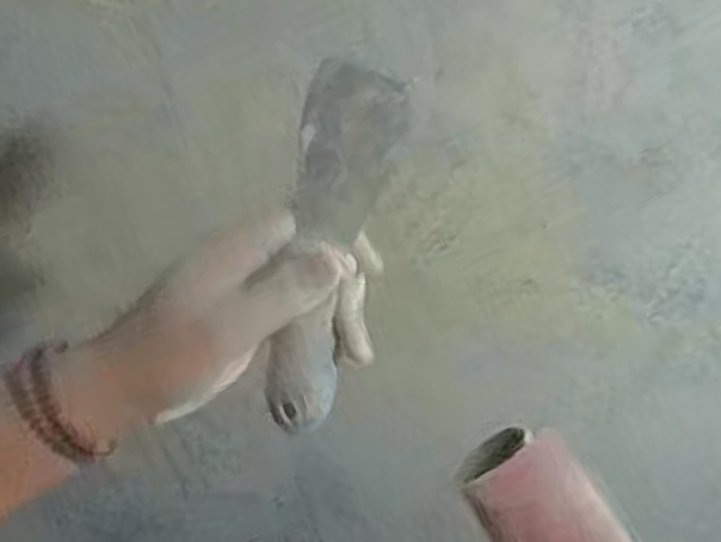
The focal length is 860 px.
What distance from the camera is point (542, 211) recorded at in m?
0.484

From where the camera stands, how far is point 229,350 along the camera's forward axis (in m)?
0.371

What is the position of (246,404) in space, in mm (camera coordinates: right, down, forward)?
(-120, 141, 911)

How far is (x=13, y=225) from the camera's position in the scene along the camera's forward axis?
592 millimetres

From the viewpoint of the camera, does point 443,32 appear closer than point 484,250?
Yes

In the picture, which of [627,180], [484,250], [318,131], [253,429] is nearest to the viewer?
[318,131]

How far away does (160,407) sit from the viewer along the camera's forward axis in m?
0.389

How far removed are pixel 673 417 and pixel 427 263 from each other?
23.0cm

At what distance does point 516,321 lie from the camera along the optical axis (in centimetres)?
55.7

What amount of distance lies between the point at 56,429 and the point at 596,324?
0.330m

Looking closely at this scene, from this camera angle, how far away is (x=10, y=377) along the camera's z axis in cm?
39.6

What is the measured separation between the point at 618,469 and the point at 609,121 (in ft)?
1.169

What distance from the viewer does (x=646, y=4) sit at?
1.220 ft

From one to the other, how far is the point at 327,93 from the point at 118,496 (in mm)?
696

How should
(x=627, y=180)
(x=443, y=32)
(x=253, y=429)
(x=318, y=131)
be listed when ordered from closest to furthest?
(x=318, y=131) → (x=443, y=32) → (x=627, y=180) → (x=253, y=429)

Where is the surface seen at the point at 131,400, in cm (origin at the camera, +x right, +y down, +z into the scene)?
(-10.3, 5.8, 39.0)

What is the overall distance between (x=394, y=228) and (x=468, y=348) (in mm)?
119

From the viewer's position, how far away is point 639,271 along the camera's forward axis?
503mm

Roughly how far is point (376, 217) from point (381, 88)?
17.2 cm

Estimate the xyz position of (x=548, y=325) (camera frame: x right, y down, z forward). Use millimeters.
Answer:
(122, 35, 557)

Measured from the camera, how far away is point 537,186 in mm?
468

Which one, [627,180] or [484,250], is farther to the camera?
[484,250]

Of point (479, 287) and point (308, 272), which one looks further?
point (479, 287)
